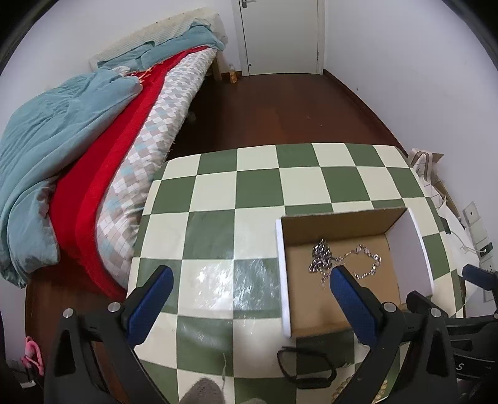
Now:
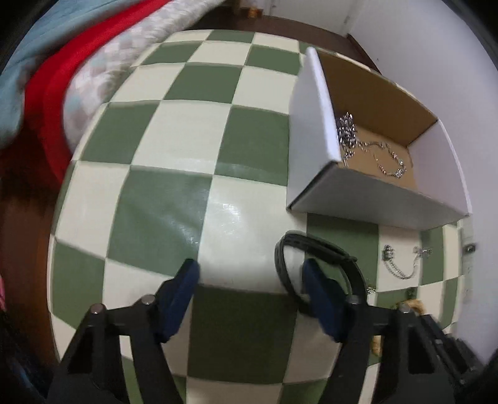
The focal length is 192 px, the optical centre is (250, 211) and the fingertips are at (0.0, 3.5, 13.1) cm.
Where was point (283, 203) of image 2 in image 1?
[280, 330]
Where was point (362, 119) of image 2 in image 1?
[336, 237]
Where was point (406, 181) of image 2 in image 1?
[381, 272]
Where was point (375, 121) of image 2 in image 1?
[349, 231]
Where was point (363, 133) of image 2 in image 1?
[340, 246]
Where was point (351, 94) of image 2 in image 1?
[320, 229]
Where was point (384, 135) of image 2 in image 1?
[361, 235]
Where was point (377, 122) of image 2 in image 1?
[350, 233]
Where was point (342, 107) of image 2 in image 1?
[316, 236]
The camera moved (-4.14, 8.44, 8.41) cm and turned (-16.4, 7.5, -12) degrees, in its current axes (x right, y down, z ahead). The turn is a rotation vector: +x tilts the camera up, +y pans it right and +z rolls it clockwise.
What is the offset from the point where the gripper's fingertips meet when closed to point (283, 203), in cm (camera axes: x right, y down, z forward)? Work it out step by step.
Same point in image 1: (280, 330)
Lens distortion: too large to triangulate
Estimated depth ≈ 13.9 cm
Right of the camera = (x - centre x) * depth / focal length = (283 - 250) * 13.9 / 192 = 2.4 cm
Down from the camera = (y - centre y) * depth / focal length = (203 - 211) * 13.9 / 192 = -0.6 cm
From the fingertips = (right, down, depth) - fingertips = (2.4, -0.6, 13.9) - (0.0, 3.5, 13.1) = (2.4, -4.1, 0.8) cm
Between the fingers? no
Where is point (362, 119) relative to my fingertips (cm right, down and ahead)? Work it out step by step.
Same point in image 1: (336, 237)
Lens distortion: too large to triangulate
Estimated depth ≈ 16.4 cm
Right of the camera ≈ 12.1 cm
Down from the camera ≈ -9.9 cm
From the fingertips = (right, down, depth) - fingertips = (12.1, -9.9, 16.4) - (0.0, 3.5, 13.1) = (12.1, -13.4, 3.3) cm
Between the fingers? no
